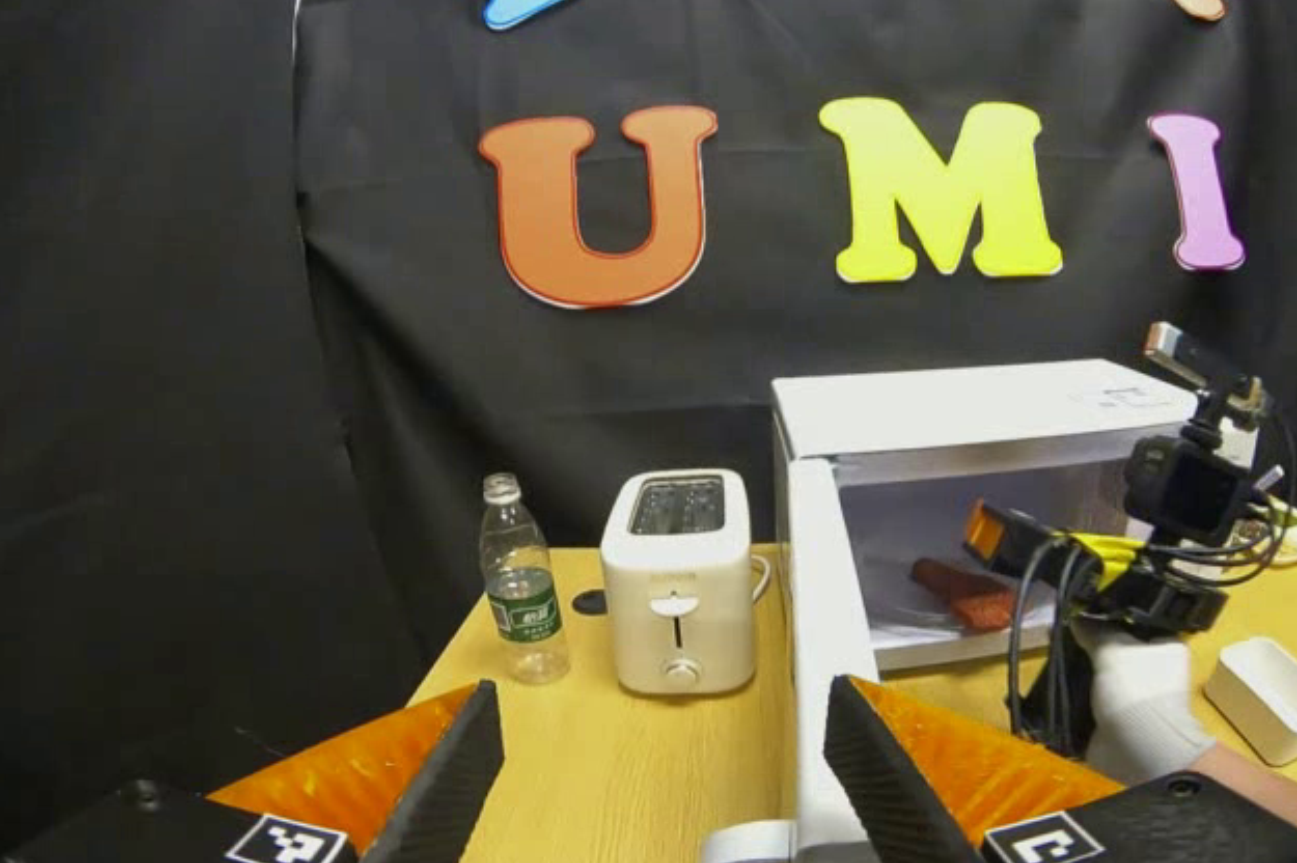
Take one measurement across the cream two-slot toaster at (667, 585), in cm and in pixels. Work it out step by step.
Real span ≈ 11.9 cm
Edges: (604, 593), (757, 576)
Apparent span = √((757 − 604)² + (593 − 576)²) = 154 px
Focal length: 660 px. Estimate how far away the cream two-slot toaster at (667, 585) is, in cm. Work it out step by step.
Depth = focal length × real span / apparent span = 660 × 11.9 / 154 = 51.0 cm
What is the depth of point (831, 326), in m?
0.842
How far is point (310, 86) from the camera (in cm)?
71.9
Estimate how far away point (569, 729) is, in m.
0.473
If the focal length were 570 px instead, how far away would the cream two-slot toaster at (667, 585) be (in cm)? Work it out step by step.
Depth = focal length × real span / apparent span = 570 × 11.9 / 154 = 44.0 cm
